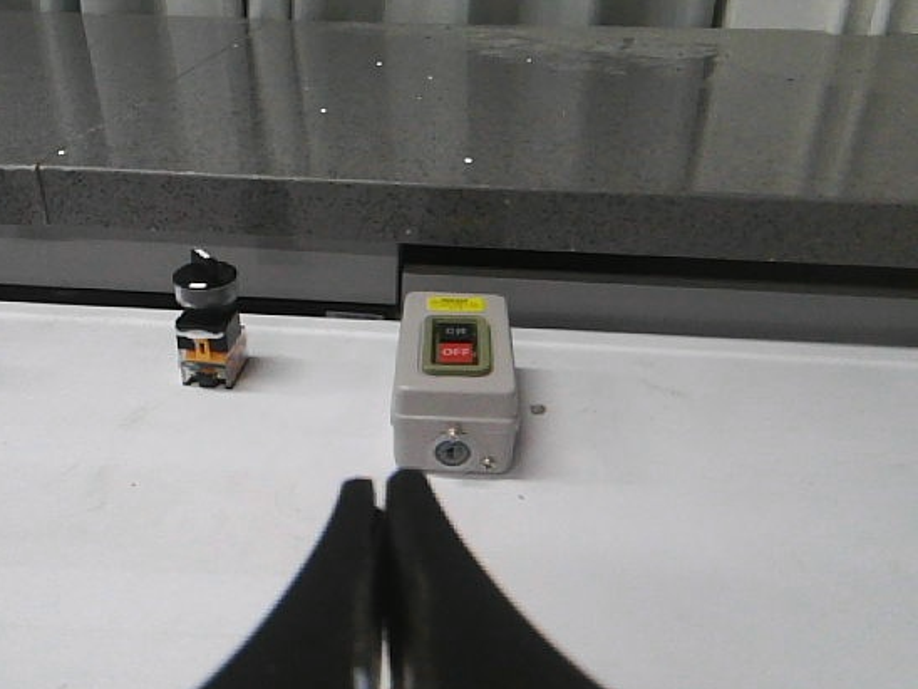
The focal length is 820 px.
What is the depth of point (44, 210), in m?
0.52
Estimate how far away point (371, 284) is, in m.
0.54
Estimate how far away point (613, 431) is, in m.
0.43
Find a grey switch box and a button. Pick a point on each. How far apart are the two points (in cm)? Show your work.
Grey switch box: pixel (454, 411), depth ≈ 38.1 cm
Button: pixel (458, 352), depth ≈ 40.0 cm
Difference in the image plane ≈ 2.6 cm
Depth difference = 40.0 - 38.1 = 1.9 cm
Total distance = √(difference in the image plane² + depth difference²) = √(2.6² + 1.9²) = 3.2 cm
